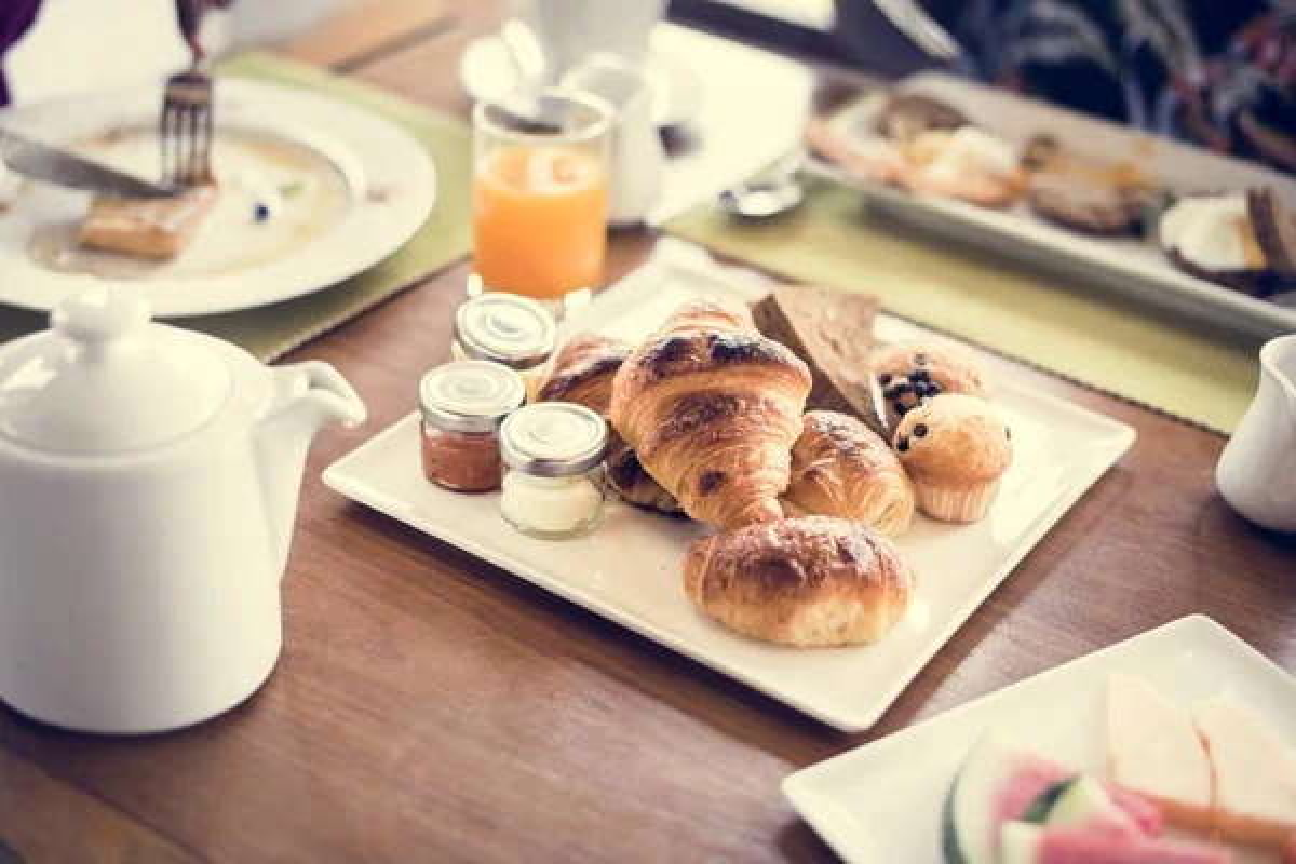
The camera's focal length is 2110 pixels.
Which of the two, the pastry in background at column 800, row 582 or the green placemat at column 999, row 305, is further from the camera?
green placemat
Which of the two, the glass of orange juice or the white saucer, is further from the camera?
white saucer
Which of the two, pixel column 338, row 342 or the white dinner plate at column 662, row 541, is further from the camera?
pixel column 338, row 342
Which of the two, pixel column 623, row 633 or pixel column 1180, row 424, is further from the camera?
pixel column 1180, row 424
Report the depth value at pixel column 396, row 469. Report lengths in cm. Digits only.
83.4
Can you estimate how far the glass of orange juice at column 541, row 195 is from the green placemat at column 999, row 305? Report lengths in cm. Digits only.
22.6
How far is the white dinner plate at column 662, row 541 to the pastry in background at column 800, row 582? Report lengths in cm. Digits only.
8.1
